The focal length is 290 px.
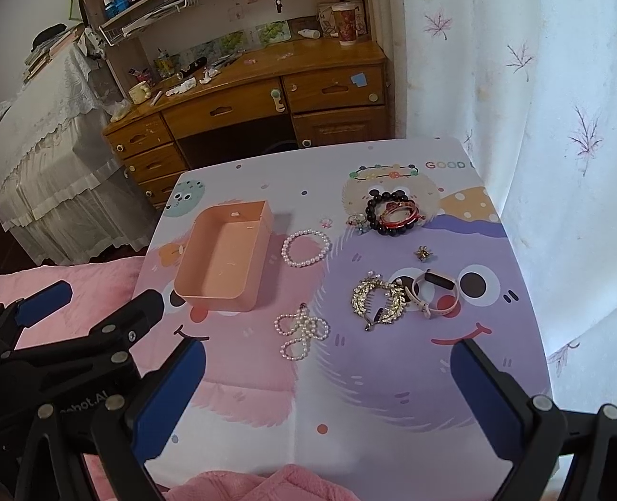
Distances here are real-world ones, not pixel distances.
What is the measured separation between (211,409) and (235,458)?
74 millimetres

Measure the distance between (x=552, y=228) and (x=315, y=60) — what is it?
0.884m

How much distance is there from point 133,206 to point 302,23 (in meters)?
1.229

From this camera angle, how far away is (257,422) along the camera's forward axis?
1.030ft

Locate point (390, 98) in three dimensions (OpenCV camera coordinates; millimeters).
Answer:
(275, -530, 883)

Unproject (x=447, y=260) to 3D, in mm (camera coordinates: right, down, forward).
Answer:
(201, 14, 388)

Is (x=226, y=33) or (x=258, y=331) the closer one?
(x=258, y=331)

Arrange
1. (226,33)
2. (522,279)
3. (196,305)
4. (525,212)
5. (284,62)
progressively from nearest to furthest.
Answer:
1. (525,212)
2. (522,279)
3. (196,305)
4. (284,62)
5. (226,33)

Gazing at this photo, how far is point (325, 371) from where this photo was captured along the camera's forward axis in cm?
33.8

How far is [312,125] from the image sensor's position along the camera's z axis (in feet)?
3.233

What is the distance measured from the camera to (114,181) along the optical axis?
1177mm

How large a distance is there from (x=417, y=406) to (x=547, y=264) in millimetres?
240

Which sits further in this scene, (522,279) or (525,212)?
(522,279)

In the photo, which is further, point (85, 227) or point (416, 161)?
point (85, 227)

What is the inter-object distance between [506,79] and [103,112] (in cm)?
149.2

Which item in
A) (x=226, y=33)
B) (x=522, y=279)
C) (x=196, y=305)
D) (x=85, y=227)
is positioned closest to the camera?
(x=522, y=279)

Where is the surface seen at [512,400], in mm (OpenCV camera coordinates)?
(59, 44, 61)

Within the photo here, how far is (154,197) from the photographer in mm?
1308

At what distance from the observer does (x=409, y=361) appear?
1.052 feet

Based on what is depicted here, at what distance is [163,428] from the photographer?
0.070 m

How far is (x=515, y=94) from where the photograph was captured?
301 mm

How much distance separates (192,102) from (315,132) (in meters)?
0.476

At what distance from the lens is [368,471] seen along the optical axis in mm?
255
